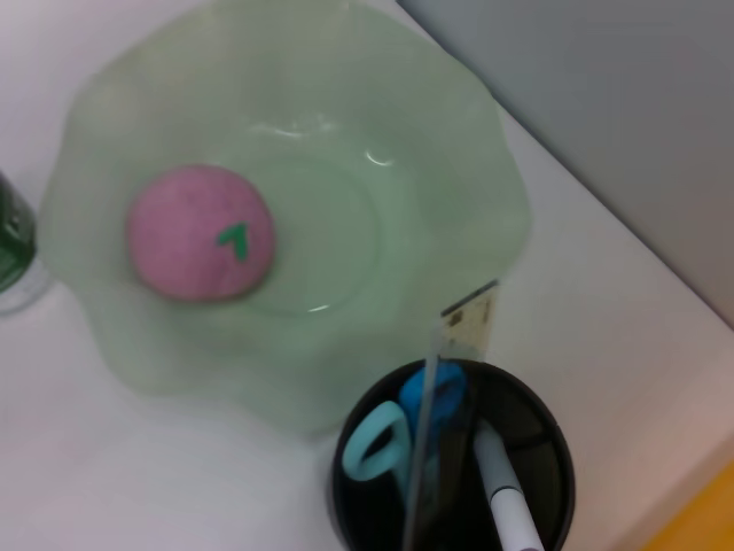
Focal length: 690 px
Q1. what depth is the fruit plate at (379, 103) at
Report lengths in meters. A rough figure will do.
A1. Its depth is about 0.37 meters.

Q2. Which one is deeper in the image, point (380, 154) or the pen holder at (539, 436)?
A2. My answer is point (380, 154).

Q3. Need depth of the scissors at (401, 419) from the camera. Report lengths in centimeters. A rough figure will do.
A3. It's about 23 centimeters away.

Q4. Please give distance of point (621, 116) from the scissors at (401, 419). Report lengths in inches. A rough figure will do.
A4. roughly 8 inches

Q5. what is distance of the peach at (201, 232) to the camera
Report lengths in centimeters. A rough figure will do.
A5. Estimated at 30 centimeters.

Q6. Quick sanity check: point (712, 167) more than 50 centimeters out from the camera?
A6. no

